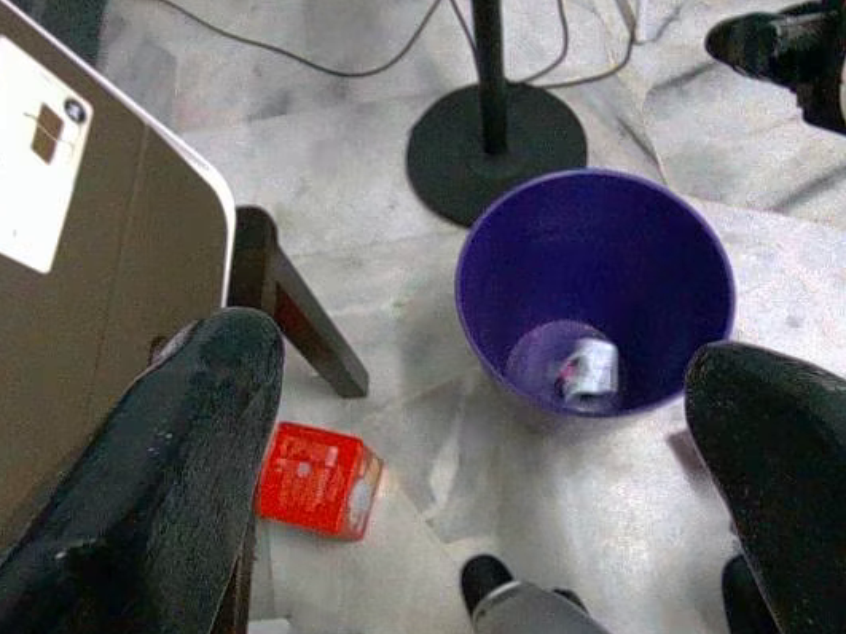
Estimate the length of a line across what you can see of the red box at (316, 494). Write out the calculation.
True size ~ 11.3 cm
Edges: (306, 531), (335, 431)
Size in pixels = sqrt((335 - 306)**2 + (531 - 431)**2) = 104 px
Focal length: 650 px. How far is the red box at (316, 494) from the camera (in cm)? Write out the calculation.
Distance from the camera = focal length * true size / size in pixels = 650 * 11.3 / 104 = 70.6 cm
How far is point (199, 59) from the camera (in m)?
1.15
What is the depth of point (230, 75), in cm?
112.8
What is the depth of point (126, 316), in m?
0.32
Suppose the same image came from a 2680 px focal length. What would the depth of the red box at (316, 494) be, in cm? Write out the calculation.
Distance from the camera = focal length * true size / size in pixels = 2680 * 11.3 / 104 = 291.2 cm
